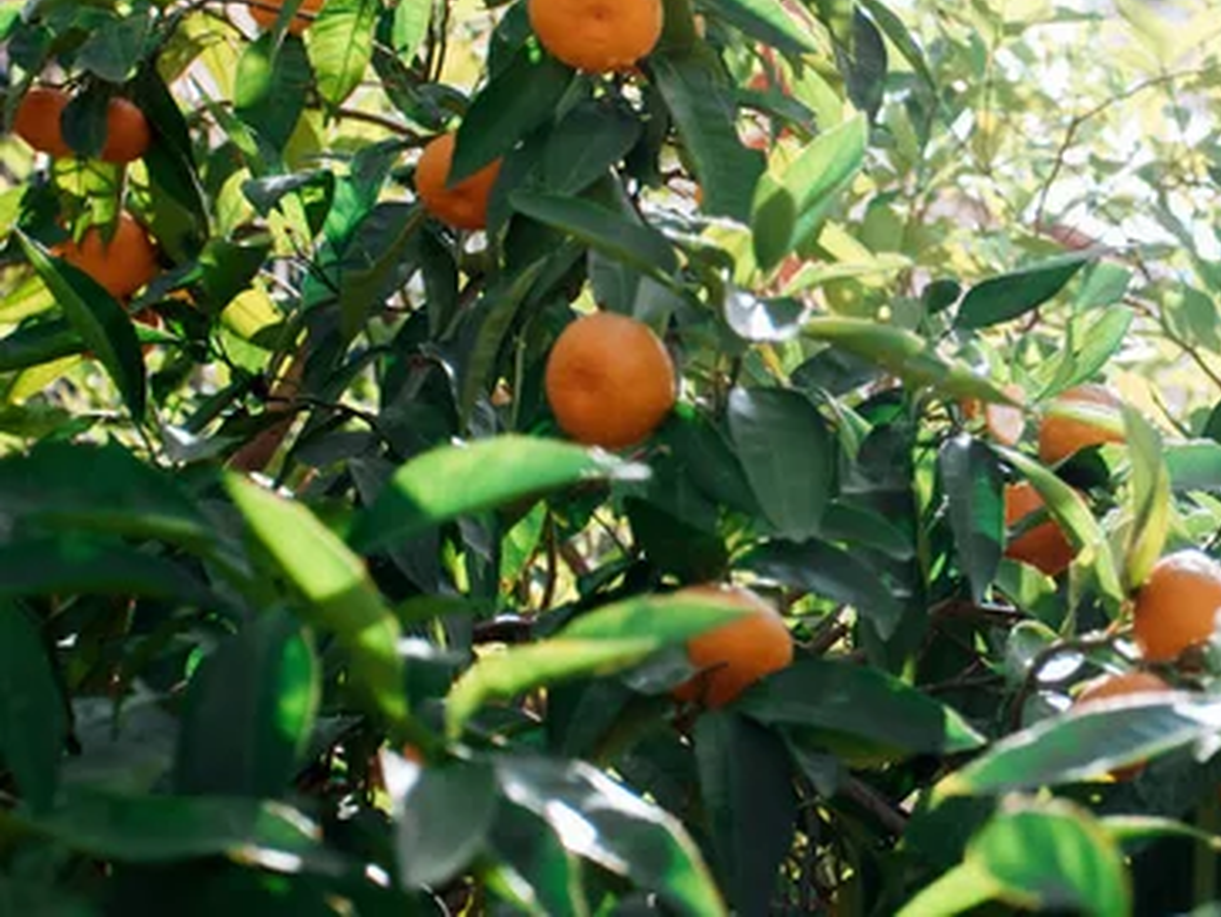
Which one is closer to the lens, the orange fruit on branch at (612, 382) or the blurred green leaf at (477, 483), in this image?
[A] the orange fruit on branch
[B] the blurred green leaf
B
which is nearer, the ripe orange at (595, 8) or the surface at (787, 466)
[A] the ripe orange at (595, 8)
[B] the surface at (787, 466)
B
How far off is the surface at (89, 642) from whoever took this picture?
[A] 5.82 m
[B] 3.01 m
[C] 1.55 m
C
What is the distance between the camera and the surface at (571, 85)?
[A] 0.76 m
[B] 1.61 m
B
How long would a straight line from the orange fruit on branch at (612, 382) to the ripe orange at (595, 8) be?
[A] 0.24 m
[B] 0.55 m
[C] 0.36 m
A
Need depth of the surface at (659, 439) from the camera.
[A] 3.02 m
[B] 0.67 m
[C] 1.42 m
C
Estimate how far the surface at (787, 466) lies from the blurred green leaf at (477, 483) in the physical scene.
[A] 0.16 m
[B] 0.46 m
[C] 0.23 m
[D] 0.32 m
C
Can you estimate how far the surface at (571, 85) is from the surface at (89, 642)?
[A] 0.55 m
[B] 0.37 m
[C] 0.83 m
B
